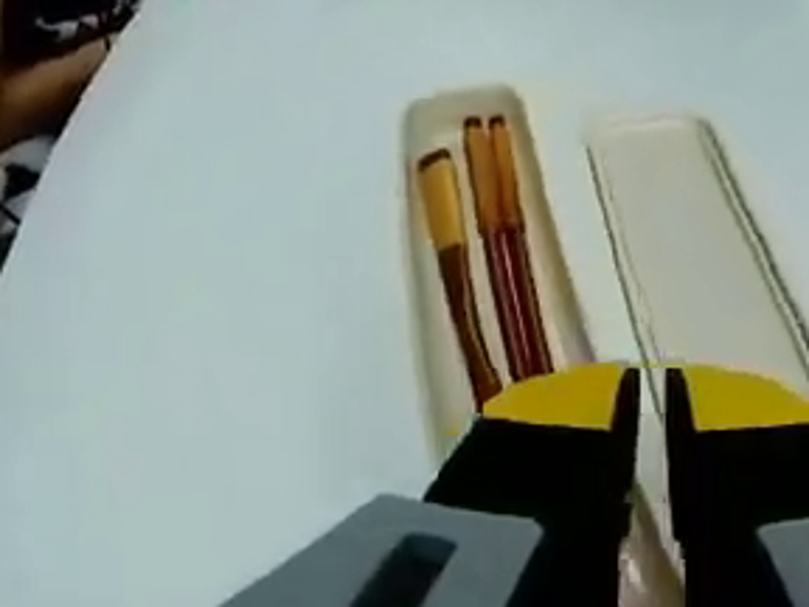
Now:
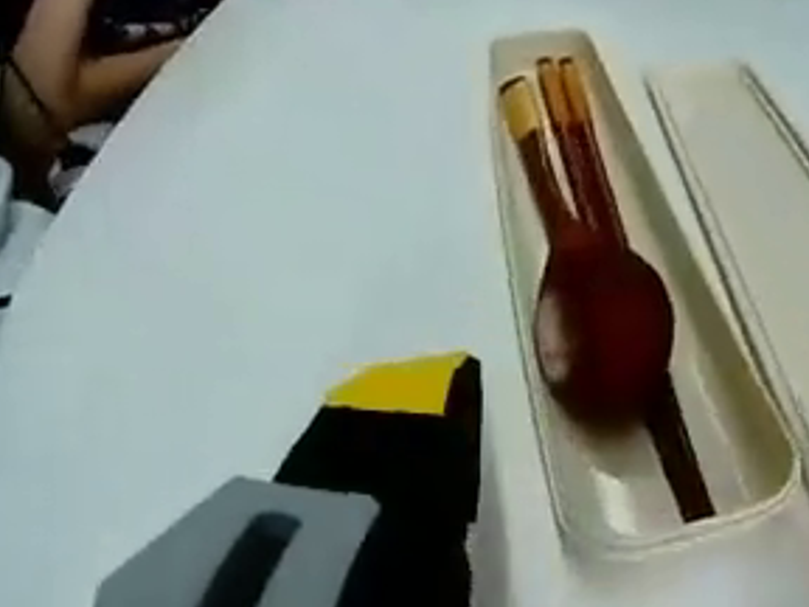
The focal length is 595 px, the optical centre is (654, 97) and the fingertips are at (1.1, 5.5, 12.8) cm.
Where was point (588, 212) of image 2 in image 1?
[519, 359]
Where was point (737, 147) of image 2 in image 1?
[689, 233]
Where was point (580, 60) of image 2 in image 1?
[510, 124]
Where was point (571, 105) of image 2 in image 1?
[503, 181]
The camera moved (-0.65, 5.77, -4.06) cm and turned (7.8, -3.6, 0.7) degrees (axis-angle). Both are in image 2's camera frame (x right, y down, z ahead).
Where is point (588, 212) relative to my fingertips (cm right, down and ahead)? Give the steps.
Match in image 1: (519, 359)
Lens distortion: large, but it mostly cancels out here
Without the rotation = (519, 359) rotated by (-7.8, 3.6, -0.7) degrees = (553, 460)
Disparity in y = 460 - 212 = 248 px
Pixels from centre = 460 - 97 = 363 px
Depth = (focal length · move down - pixels from centre · move ahead) / disparity = (595 · 5.77 - 363 · (-4.06)) / 248 = (3433.15 - (-1473.78)) / 248 = 4906.93 / 248 = 19.8 cm
Right of the camera = (x - centre x) · depth / focal length = (588 - 654) · 19.8 / 595 = -2.2 cm
Down from the camera = (y - centre y) · depth / focal length = (212 - 97) · 19.8 / 595 = 3.8 cm
Offset = (right, down, depth) - fingertips = (-2.2, 3.8, 19.8) - (1.1, 5.5, 12.8) = (-3.3, -1.7, 7.0) cm
If I closed now, would that point be between the fingertips? no
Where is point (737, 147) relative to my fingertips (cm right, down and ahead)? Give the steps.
Match in image 1: (689, 233)
Lens distortion: small
Without the rotation = (689, 233) rotated by (-7.8, 3.6, -0.7) degrees = (731, 322)
Disparity in y = 322 - 147 = 175 px
Pixels from centre = 322 - 97 = 225 px
Depth = (focal length · move down - pixels from centre · move ahead) / disparity = (595 · 5.77 - 225 · (-4.06)) / 175 = (3433.15 - (-913.5)) / 175 = 4346.65 / 175 = 24.8 cm
Right of the camera = (x - centre x) · depth / focal length = (737 - 654) · 24.8 / 595 = 3.5 cm
Down from the camera = (y - centre y) · depth / focal length = (147 - 97) · 24.8 / 595 = 2.1 cm
Offset = (right, down, depth) - fingertips = (3.5, 2.1, 24.8) - (1.1, 5.5, 12.8) = (2.4, -3.4, 12.0) cm
If I closed now, would that point be between the fingertips? no
